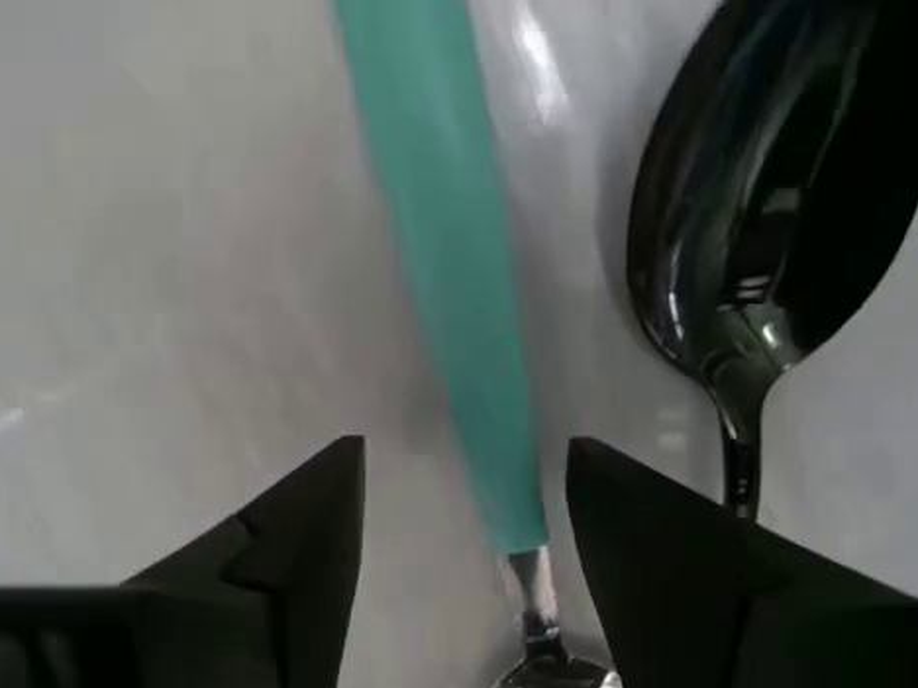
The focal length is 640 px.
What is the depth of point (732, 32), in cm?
9.2
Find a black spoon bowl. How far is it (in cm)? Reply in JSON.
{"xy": [785, 179], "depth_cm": 9.6}
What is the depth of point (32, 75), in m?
0.109
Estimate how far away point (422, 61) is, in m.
0.103
